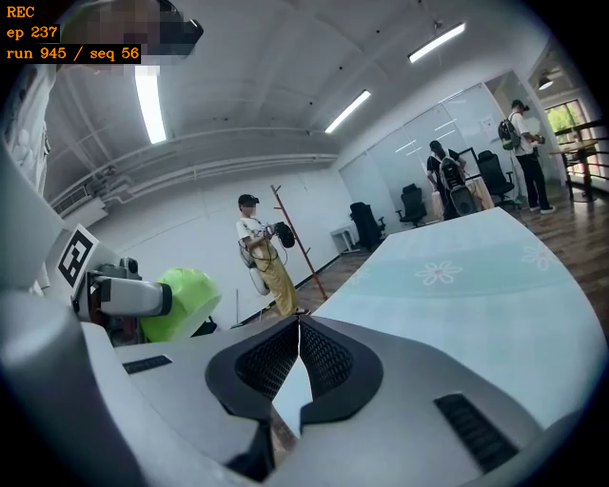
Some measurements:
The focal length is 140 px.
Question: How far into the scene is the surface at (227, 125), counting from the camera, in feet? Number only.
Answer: 7.4

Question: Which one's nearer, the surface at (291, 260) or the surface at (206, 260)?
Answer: surface at (206, 260)

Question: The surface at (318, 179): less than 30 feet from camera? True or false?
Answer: true

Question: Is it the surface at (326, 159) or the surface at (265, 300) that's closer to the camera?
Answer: surface at (265, 300)

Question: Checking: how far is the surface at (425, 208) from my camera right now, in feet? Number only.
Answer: 8.3

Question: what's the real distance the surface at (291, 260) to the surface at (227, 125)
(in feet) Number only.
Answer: 10.3

